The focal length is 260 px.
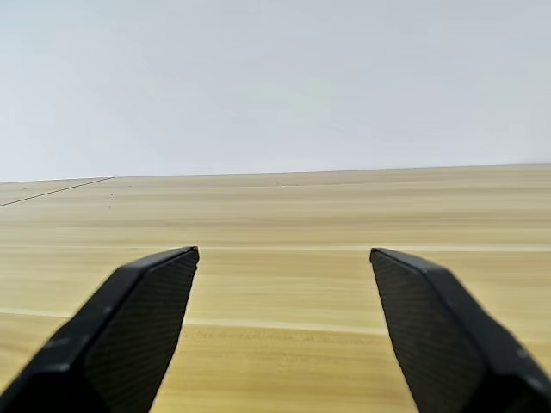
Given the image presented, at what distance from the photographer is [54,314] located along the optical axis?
19.9 cm

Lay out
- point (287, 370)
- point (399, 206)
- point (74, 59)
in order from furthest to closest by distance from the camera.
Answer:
point (74, 59)
point (399, 206)
point (287, 370)

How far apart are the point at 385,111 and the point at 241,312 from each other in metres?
0.489

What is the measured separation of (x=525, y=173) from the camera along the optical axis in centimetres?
46.8

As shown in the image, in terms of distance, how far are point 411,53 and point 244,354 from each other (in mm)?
562

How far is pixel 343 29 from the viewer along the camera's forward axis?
468mm

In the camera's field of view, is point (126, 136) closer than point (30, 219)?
No

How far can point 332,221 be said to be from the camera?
333 millimetres

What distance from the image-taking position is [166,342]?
77 mm

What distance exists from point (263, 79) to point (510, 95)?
18.26 inches

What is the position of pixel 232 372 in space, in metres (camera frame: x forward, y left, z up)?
(0.143, 0.026, -0.082)

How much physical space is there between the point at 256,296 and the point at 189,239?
5.46 inches

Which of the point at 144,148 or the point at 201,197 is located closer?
the point at 201,197

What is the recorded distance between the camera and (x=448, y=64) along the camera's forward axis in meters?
0.473

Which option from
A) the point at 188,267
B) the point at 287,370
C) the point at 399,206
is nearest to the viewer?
the point at 188,267

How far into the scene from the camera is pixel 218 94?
0.528 metres

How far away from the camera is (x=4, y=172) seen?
0.644 m

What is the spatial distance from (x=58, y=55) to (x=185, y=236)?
54.4cm

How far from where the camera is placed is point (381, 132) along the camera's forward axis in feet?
1.725

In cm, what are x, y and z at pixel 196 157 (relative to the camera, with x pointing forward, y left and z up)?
(58.2, 18.6, 14.5)

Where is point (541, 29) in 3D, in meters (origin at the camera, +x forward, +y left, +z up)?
(0.438, -0.459, 0.340)

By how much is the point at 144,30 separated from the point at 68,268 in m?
0.478

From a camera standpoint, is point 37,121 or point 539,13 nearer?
point 539,13
